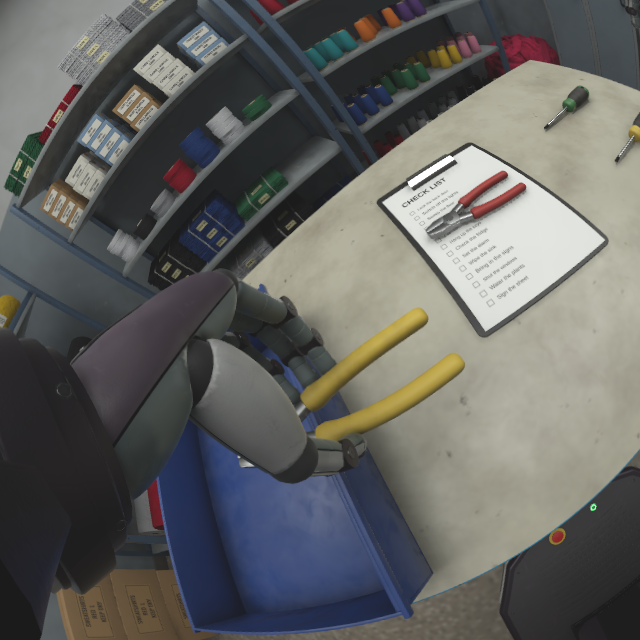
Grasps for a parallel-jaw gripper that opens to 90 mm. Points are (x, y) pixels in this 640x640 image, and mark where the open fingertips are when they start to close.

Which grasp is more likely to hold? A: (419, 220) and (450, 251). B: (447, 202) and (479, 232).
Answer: B

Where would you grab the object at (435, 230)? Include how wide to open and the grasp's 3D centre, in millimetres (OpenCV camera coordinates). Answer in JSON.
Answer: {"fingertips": [[464, 192], [498, 217]], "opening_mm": 76, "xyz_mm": [231, -167, 345]}

